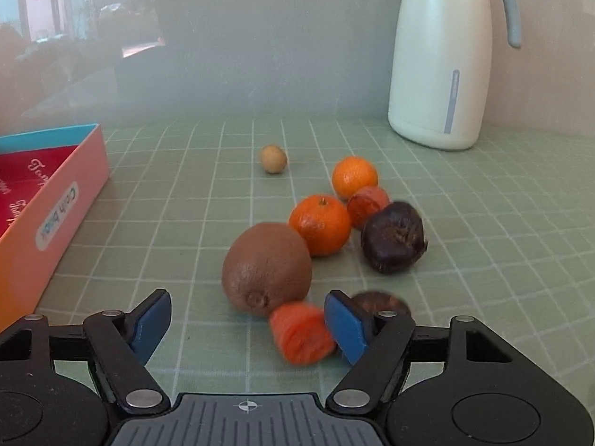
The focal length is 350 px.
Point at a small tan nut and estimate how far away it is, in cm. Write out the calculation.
Pixel: (273, 159)
Opposite edges: (268, 145), (278, 173)
Span in pixels = √((278 − 268)² + (173 − 145)²) = 30 px
Real span ≈ 2.9 cm
Distance from the camera = focal length × real span ÷ span in pixels = 350 × 2.9 ÷ 30 = 33.8 cm
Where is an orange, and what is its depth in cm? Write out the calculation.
Pixel: (320, 218)
Opposite edges: (305, 198), (340, 248)
Span in pixels = √((340 − 305)² + (248 − 198)²) = 61 px
Real span ≈ 4.0 cm
Distance from the camera = focal length × real span ÷ span in pixels = 350 × 4.0 ÷ 61 = 23.0 cm
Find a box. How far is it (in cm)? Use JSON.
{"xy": [0, 216], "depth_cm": 28.7}
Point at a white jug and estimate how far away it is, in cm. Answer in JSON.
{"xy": [443, 35], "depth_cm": 31.1}
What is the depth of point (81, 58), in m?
0.46
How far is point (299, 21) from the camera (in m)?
0.42
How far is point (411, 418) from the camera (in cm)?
5.1
